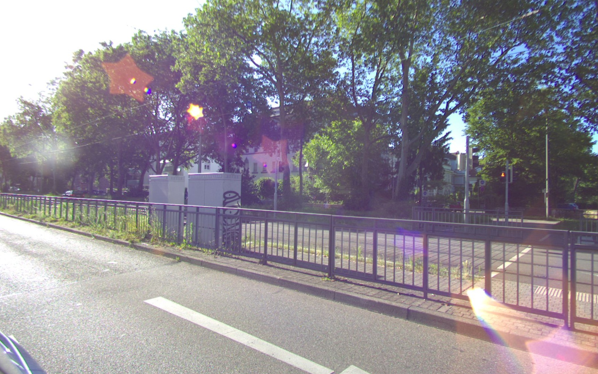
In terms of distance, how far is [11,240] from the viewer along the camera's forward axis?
9435 mm

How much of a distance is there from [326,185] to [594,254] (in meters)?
36.7

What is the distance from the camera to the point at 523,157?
37248mm

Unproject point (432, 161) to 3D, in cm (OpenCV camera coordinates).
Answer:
(1875, -352, 4913)

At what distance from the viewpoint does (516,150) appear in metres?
37.6

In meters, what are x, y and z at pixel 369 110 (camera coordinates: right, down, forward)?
(5.80, -6.11, 28.54)

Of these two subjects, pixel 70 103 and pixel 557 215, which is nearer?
pixel 557 215

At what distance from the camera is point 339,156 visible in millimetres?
45323

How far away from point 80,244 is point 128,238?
1247 mm

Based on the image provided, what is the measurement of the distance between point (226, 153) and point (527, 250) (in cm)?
2747

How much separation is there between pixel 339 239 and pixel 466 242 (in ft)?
12.7

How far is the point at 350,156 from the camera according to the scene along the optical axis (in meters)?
42.1

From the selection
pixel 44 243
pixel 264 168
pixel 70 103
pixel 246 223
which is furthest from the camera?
pixel 264 168

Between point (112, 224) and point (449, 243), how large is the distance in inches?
414

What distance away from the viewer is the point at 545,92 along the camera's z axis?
18583 mm

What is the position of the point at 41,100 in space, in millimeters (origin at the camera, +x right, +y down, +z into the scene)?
(-49380, -16181, 66113)

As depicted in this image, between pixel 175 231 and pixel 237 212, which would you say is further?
pixel 175 231

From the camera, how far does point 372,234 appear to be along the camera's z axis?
12.2 metres

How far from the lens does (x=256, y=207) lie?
6.17m

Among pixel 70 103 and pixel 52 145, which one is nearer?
pixel 70 103

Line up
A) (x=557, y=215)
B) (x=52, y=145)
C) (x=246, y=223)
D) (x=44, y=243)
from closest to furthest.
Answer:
(x=246, y=223), (x=44, y=243), (x=557, y=215), (x=52, y=145)

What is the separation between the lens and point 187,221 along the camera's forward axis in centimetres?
828

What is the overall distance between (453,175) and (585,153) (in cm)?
3644
